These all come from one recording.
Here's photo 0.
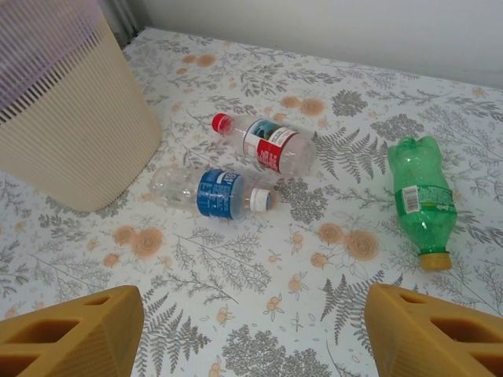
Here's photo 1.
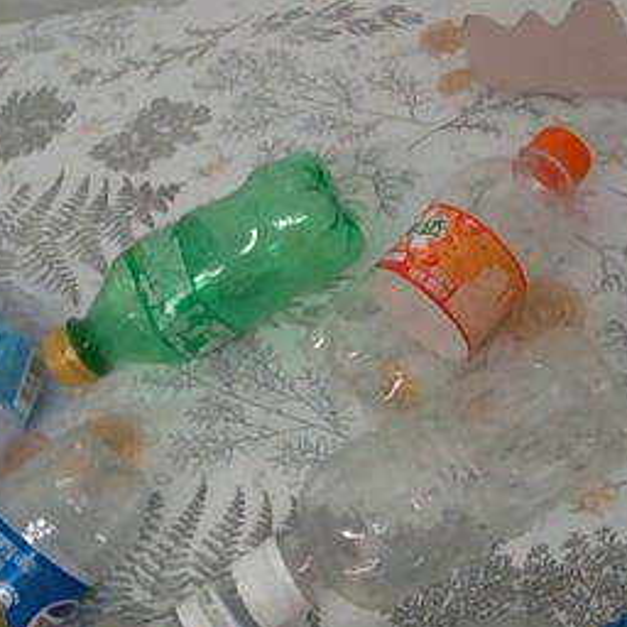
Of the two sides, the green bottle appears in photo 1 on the left.
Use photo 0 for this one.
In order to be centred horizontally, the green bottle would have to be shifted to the left.
